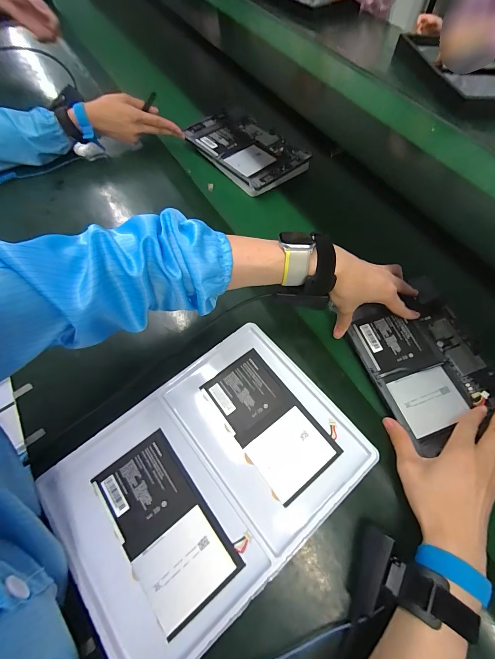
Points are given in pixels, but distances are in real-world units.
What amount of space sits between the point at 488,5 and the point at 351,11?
1.497ft

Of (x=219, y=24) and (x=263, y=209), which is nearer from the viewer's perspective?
(x=263, y=209)

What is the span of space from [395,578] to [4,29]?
1429mm

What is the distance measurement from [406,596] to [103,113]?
33.09 inches

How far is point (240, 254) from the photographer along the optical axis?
1.028 ft

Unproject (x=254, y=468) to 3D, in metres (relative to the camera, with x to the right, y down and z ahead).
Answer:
(0.010, 0.166, 0.350)

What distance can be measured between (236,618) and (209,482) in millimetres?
122

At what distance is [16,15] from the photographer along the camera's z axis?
30.73 inches

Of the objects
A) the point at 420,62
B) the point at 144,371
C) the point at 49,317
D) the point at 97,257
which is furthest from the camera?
the point at 420,62

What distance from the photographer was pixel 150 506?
0.34m

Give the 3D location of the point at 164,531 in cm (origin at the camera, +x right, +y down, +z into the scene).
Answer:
(-8.7, 21.8, 32.3)

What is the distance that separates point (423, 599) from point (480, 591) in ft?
0.17

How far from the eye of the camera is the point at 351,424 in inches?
14.17

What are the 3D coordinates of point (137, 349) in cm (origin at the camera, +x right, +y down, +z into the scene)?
(-15.6, 3.0, 44.1)

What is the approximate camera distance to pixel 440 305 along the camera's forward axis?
0.42 meters

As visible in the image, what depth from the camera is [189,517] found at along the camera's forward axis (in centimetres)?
32.8

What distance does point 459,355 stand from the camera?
38.6cm

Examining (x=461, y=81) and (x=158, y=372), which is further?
(x=461, y=81)

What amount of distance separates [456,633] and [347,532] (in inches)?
4.28

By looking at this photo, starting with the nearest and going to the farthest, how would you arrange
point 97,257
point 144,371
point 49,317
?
point 49,317, point 97,257, point 144,371

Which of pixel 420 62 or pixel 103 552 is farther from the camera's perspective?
pixel 420 62

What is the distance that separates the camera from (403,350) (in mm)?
394

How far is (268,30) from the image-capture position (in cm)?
103.6
